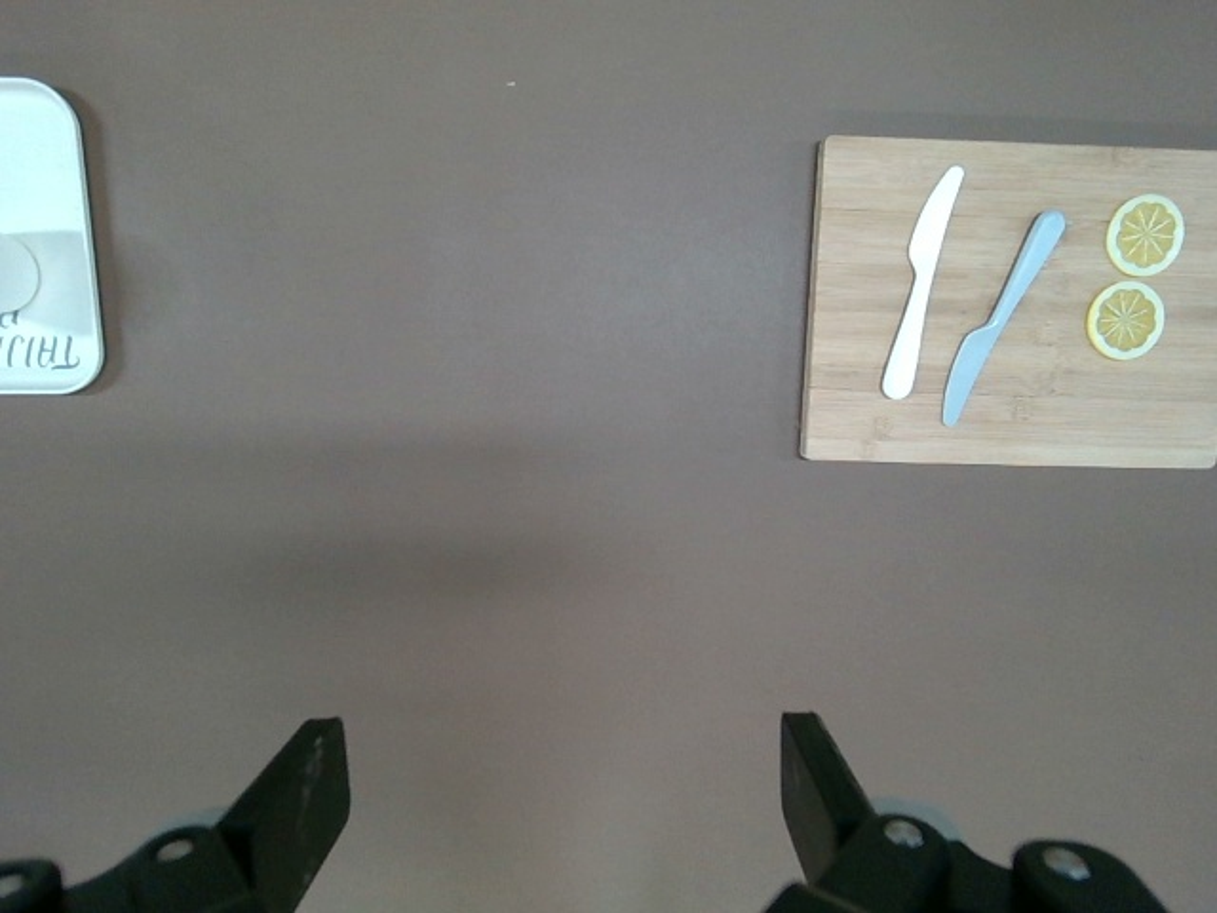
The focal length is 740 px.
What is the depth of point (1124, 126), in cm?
54.5
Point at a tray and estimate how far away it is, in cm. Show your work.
Position in the image: (57, 212)
Opposite edges: (52, 88), (52, 394)
Apparent size = 394 - 88 = 306 px
Physical size ≈ 21.7 cm
Depth = focal length · physical size / apparent size = 740 · 21.7 / 306 = 52.5 cm
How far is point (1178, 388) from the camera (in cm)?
56.5
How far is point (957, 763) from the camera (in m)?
0.620
